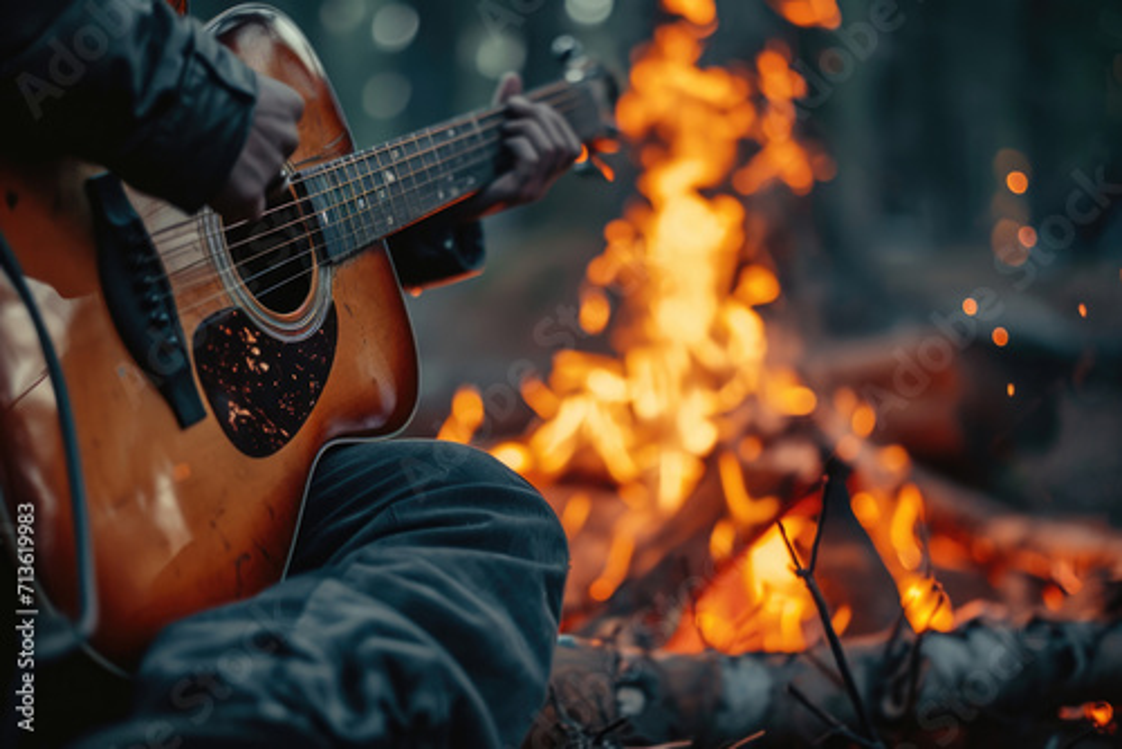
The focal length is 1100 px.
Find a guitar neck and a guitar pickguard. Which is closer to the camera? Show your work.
Guitar neck: at (420, 171), depth ≈ 147.7 cm
Guitar pickguard: at (261, 377), depth ≈ 111.8 cm
Depths: 111.8 < 147.7
Closer: guitar pickguard
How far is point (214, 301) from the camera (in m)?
1.09
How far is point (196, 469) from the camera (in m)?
1.03
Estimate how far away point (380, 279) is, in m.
1.38
